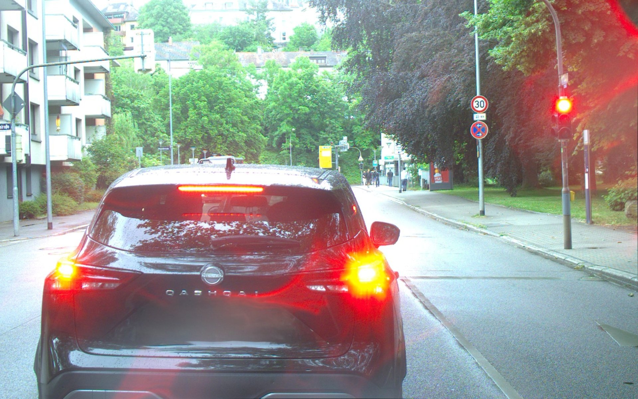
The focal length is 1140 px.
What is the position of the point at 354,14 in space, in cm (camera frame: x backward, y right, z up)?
(-6684, 219, 1055)

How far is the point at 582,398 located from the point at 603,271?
445 inches

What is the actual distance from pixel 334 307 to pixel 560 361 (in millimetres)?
5192

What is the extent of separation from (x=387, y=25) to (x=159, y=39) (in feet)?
95.1

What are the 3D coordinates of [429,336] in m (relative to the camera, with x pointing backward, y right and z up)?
(-11.20, 1.11, -1.38)

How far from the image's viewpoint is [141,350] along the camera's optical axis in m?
5.21

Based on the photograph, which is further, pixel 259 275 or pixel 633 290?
pixel 633 290

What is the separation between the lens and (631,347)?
10585 millimetres

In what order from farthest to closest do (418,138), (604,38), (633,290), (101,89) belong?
1. (101,89)
2. (418,138)
3. (604,38)
4. (633,290)

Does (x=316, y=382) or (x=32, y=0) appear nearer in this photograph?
(x=316, y=382)

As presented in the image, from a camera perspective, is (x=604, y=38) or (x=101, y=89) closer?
(x=604, y=38)

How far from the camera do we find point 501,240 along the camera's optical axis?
27143 millimetres

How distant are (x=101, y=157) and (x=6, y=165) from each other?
21.8m

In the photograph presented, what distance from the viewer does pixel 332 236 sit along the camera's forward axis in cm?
523

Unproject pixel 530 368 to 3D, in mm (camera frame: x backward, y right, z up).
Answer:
(-9391, 1760, -1420)

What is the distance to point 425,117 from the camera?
180 feet

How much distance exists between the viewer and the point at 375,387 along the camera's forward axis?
517 cm

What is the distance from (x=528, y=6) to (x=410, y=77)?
26037 millimetres

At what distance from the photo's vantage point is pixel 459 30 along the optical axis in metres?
50.4

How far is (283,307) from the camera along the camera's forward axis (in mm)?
5154

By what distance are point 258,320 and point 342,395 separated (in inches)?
20.1

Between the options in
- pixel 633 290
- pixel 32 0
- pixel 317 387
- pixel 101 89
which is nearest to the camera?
pixel 317 387

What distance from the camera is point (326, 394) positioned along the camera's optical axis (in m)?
5.16
